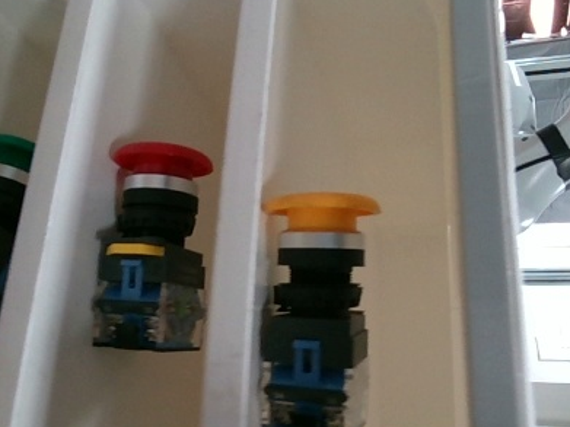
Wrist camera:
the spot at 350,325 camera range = 0.17 metres
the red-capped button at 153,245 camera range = 0.19 metres
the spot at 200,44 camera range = 0.26 metres
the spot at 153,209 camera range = 0.20 metres
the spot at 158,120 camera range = 0.24 metres
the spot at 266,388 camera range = 0.17 metres
